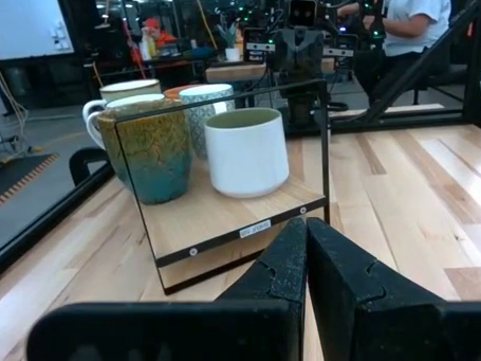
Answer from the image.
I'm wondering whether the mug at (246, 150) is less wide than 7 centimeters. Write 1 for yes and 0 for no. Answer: 0
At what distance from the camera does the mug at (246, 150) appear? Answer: approximately 38.9 centimeters
